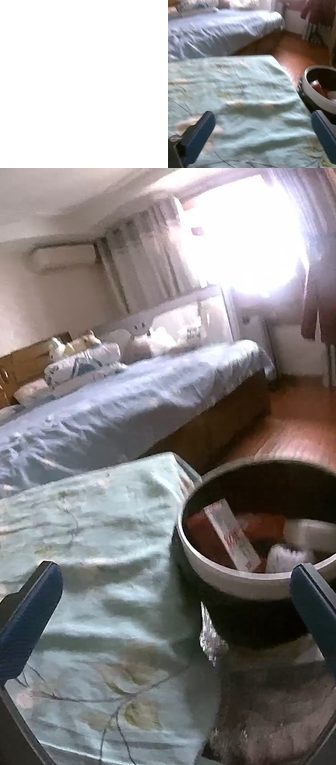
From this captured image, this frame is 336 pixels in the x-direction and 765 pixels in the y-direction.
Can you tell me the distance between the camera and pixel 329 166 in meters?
0.174

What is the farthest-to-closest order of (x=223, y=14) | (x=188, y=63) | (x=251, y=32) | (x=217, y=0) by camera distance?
(x=217, y=0), (x=223, y=14), (x=251, y=32), (x=188, y=63)

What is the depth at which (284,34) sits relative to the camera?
251.5cm

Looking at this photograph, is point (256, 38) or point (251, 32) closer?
point (251, 32)

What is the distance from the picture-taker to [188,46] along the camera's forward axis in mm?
595

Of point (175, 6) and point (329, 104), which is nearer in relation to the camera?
point (329, 104)

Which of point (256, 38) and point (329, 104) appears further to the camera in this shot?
point (256, 38)

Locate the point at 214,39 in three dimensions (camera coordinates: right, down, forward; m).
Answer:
(-0.230, -0.264, 0.736)

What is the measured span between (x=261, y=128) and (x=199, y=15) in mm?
1629

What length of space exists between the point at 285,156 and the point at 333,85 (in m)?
0.341

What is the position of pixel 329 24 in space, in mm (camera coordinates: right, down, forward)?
(1272, -969, 1728)

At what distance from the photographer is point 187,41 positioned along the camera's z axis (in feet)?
1.961

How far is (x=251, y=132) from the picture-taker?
249 millimetres

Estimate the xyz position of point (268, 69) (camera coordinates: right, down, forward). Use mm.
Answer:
(54, -48, 438)

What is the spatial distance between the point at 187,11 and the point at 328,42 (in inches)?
97.13

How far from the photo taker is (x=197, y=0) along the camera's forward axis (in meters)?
1.475

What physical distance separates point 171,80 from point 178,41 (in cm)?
30.0

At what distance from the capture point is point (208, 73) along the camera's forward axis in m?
0.416

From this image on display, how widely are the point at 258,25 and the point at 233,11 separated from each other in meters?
0.736

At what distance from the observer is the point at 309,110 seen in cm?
30.5

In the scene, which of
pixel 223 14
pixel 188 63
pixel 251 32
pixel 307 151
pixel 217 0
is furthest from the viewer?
pixel 217 0

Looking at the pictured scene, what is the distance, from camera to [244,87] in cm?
36.3

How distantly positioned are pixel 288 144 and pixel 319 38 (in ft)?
8.135
